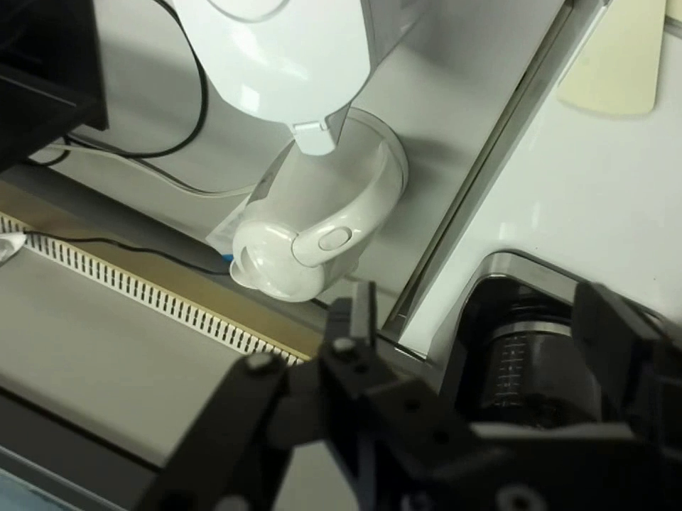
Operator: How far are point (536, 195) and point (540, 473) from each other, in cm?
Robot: 46.5 cm
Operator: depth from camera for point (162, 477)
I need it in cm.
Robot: 8.5 cm
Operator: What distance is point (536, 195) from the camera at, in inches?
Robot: 19.9 in
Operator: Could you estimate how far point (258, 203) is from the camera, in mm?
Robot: 555 mm
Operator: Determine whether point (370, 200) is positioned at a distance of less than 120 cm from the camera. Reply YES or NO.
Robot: YES
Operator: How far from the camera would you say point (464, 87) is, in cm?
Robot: 60.9 cm
